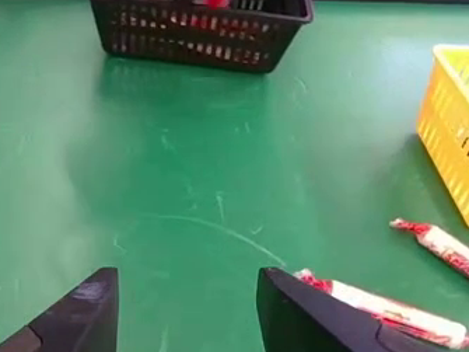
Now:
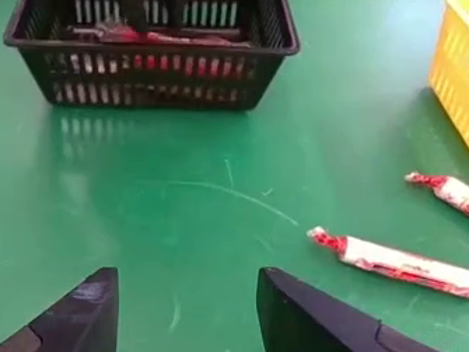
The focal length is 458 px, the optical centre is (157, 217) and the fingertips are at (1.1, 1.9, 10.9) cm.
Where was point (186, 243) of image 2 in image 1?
[177, 277]
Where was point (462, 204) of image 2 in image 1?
[444, 252]
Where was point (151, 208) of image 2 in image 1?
[145, 241]
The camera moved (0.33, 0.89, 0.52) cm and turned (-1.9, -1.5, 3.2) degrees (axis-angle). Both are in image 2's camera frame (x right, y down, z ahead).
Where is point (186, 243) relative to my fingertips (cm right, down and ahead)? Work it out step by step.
Same point in image 1: (177, 277)
Lens distortion: small
Corrected for the turn = (177, 277) rotated by (1.9, 1.5, -3.2) degrees = (192, 260)
Shift in y = 260 − 243 = 17 px
Pixels from centre = 260 − 217 = 43 px
Depth = (focal length × move down − pixels from centre × move ahead) / shift = (458 × 0.89 − 43 × 0.52) / 17 = (407.62 − 22.36) / 17 = 385.26 / 17 = 22.7 cm
Right of the camera = (x − centre x) × depth / focal length = (186 − 157) × 22.7 / 458 = 1.4 cm
Down from the camera = (y − centre y) × depth / focal length = (243 − 217) × 22.7 / 458 = 1.3 cm
Offset = (right, down, depth) − fingertips = (1.4, 1.3, 22.7) − (1.1, 1.9, 10.9) = (0.3, -0.6, 11.8) cm
If I closed now, would that point be between the fingertips? no
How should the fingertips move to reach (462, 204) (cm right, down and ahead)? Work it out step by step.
Same point in image 1: (444, 252)
Lens distortion: small
Corrected for the turn = (444, 252) rotated by (1.9, 1.5, -3.2) degrees = (462, 221)
Shift in y = 221 − 204 = 17 px
Pixels from centre = 221 − 217 = 4 px
Depth = (focal length × move down − pixels from centre × move ahead) / shift = (458 × 0.89 − 4 × 0.52) / 17 = (407.62 − 2.08) / 17 = 405.54 / 17 = 23.9 cm
Right of the camera ≈ 16.2 cm
Down from the camera ≈ -0.7 cm
Offset = (right, down, depth) − fingertips = (16.2, -0.7, 23.9) − (1.1, 1.9, 10.9) = (15.1, -2.6, 13.0) cm
If I closed now, would that point be between the fingertips? no
